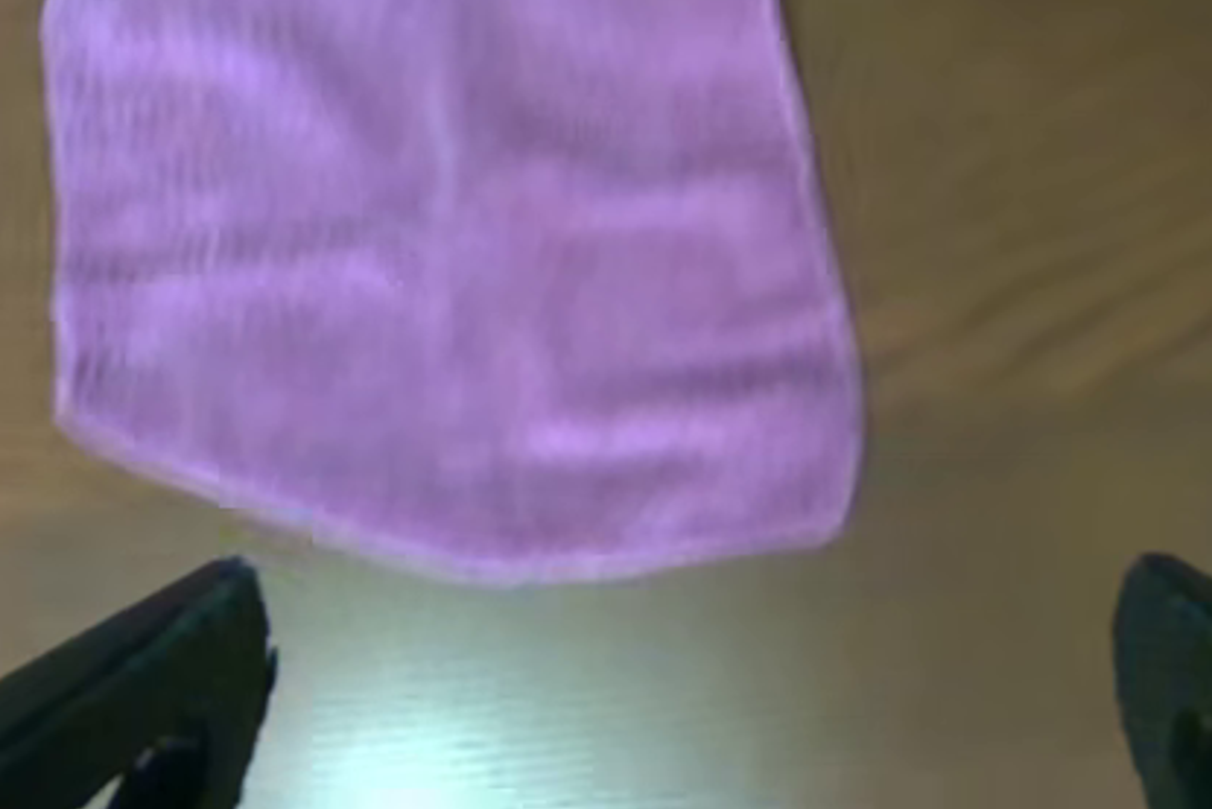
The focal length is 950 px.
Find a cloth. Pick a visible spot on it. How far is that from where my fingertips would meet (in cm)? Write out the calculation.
Where the fingertips would meet: pixel (675, 630), depth ≈ 9.5 cm
Cloth: pixel (445, 232), depth ≈ 37.2 cm
Ahead = object depth − fingertip depth = 37.2 − 9.5 = 27.7 cm
Right of the fingertips ≈ -9.1 cm
Down from the fingertips ≈ -5.4 cm
Distance = √(ahead² + right² + down²) = √(27.7² + (-9.1)² + (-5.4)²) = 29.7 cm
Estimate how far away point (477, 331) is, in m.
0.368
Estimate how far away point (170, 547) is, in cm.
37.2
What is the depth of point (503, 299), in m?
0.369
